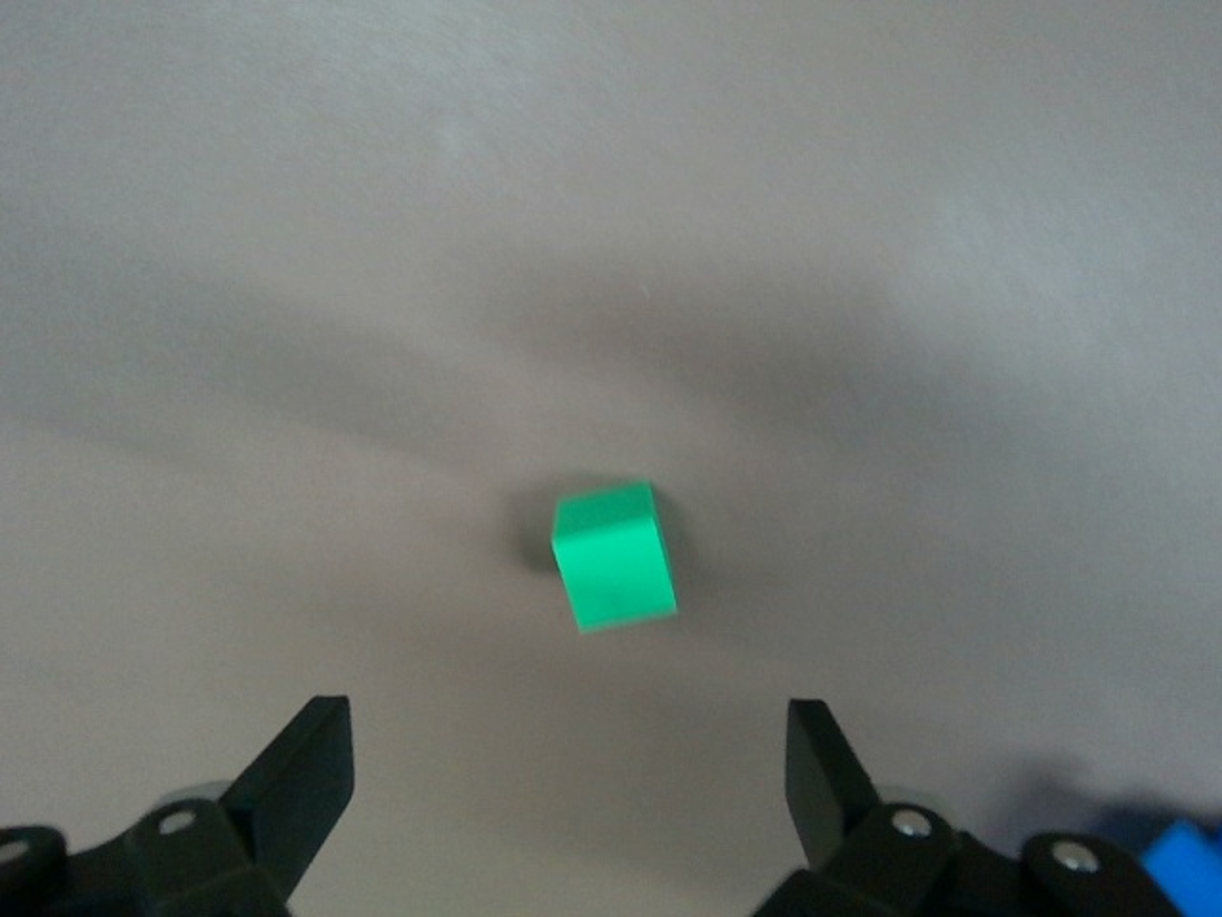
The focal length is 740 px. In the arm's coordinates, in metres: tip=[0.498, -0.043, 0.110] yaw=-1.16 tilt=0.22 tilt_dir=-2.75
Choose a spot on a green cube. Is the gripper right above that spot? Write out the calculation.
Green cube: at (608, 545)
Where the gripper would land: (584, 590)
Offset right in the image ≈ 0.008 m
Offset up in the image ≈ 0.016 m
Image right, in the arm's axes = (cos(yaw), sin(yaw)) = (cos(-1.16), sin(-1.16)) = (0.399, -0.917)
Image up, in the arm's axes = (-sin(yaw), cos(yaw)) = (0.917, 0.399)
Move = offset right * image right + offset up * image up = 0.008 * (0.399, -0.917) + 0.016 * (0.917, 0.399) = (0.018, -0.001) m
Target = tip + move = (0.498, -0.043) + (0.018, -0.001) = (0.516, -0.044) m
Length of the move = sqrt(0.018^2 + (-0.001)^2) = 0.018 m
Lined up (within 0.02 m)? 0.018 < 0.02, so yes
